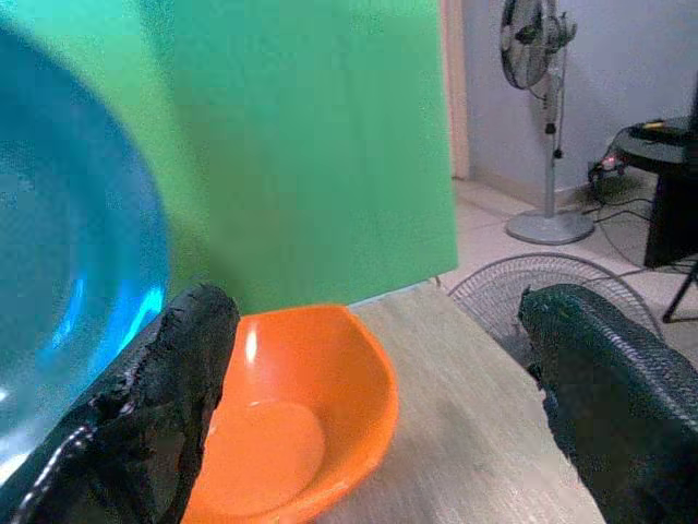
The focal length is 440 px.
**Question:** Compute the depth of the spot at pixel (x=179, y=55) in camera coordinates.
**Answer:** 34.3 cm

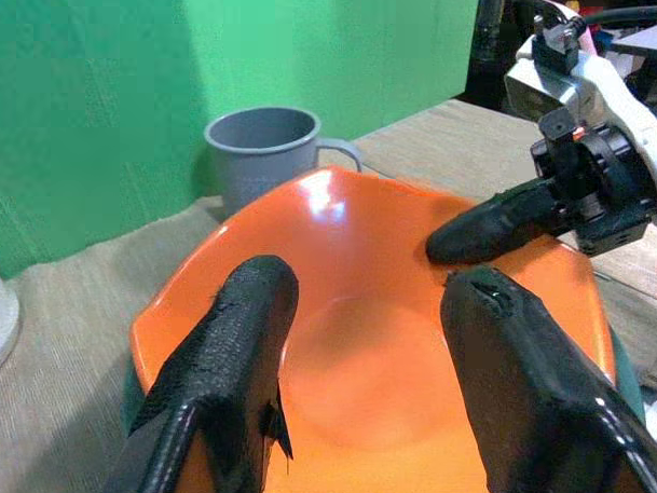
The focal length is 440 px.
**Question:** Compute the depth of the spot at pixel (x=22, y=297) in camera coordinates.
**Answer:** 31.0 cm

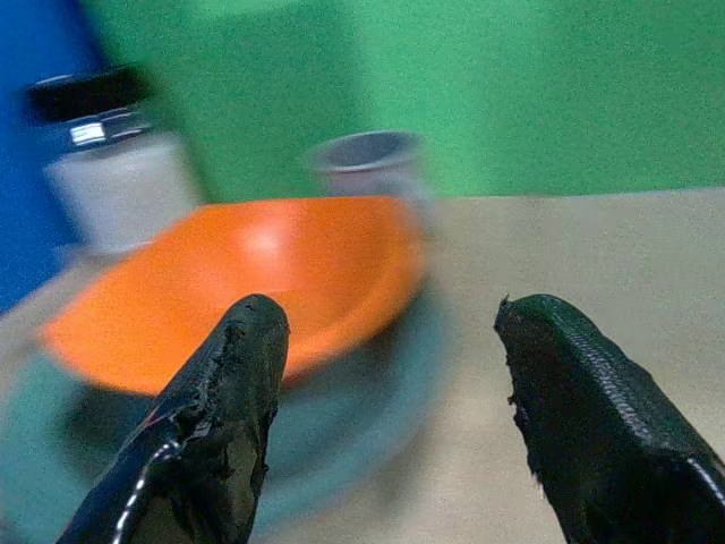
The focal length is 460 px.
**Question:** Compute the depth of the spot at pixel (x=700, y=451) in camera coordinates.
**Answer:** 5.6 cm

